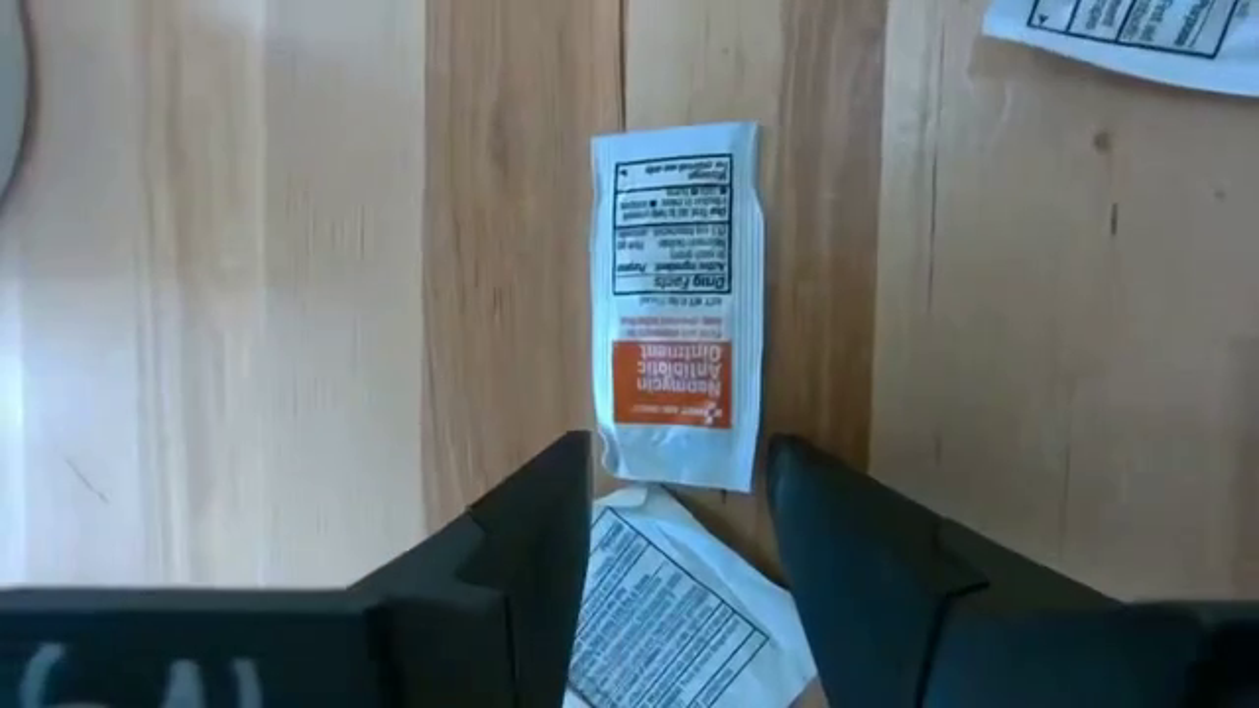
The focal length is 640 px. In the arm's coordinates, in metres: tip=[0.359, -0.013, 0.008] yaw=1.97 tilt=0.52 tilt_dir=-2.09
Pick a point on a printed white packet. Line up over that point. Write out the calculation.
Printed white packet: pixel (693, 640)
Going straight down, the gripper lands at: (697, 468)
Gap right in the picture ≈ -0.002 m
Gap up in the picture ≈ -0.031 m
Picture right, in the arm's axes = (cos(yaw), sin(yaw)) = (cos(1.97), sin(1.97)) = (-0.389, 0.921)
Picture up, in the arm's axes = (-sin(yaw), cos(yaw)) = (-0.921, -0.389)
Move = gap right · picture right + gap up · picture up = -0.002 · (-0.389, 0.921) + (-0.031) · (-0.921, -0.389) = (0.029, 0.010) m
Goal = tip + move = (0.359, -0.013) + (0.029, 0.010) = (0.388, -0.003) m
Distance to move = √(0.029² + 0.010²) = 0.031 m
Already lined up (within 0.02 m)? 0.031 ≥ 0.02, so no
